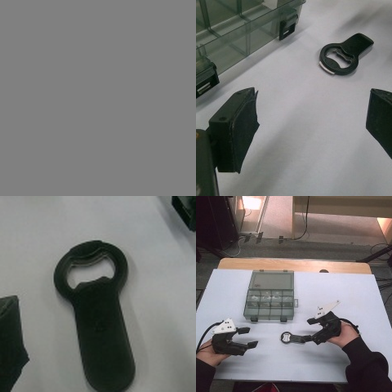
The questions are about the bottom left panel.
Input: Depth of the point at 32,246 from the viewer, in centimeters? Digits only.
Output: 20.9
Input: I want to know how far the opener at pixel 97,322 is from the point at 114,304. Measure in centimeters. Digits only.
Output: 1.4
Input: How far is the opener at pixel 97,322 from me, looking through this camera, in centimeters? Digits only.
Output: 15.6
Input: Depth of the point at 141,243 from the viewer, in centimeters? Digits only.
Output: 18.9
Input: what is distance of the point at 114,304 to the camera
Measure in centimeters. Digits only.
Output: 15.9
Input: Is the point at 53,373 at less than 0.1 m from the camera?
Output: no
